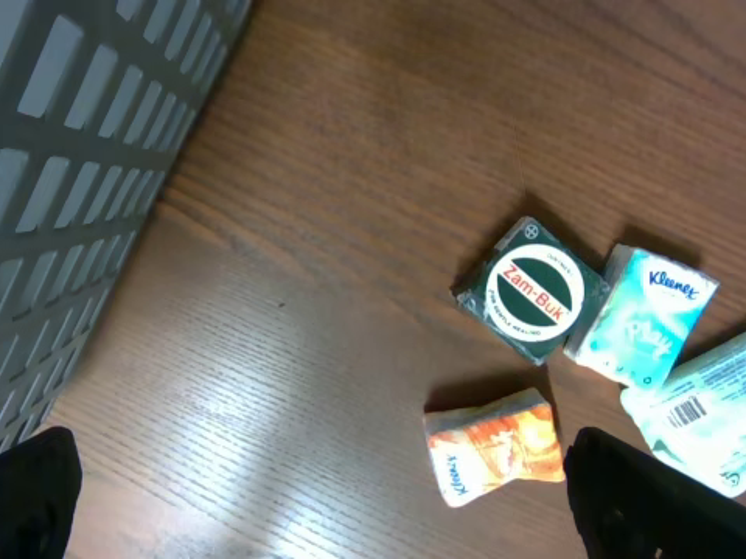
What lateral offset do the fingertips have to make up to be aligned with the packet @ 723,420 in centimeters?
For the packet @ 723,420: 23.4 centimeters to the right.
how far forward along the gripper's pointing direction is the packet @ 723,420 relative to the finger tips
Measure in centimeters.
Approx. 15.2 centimeters.
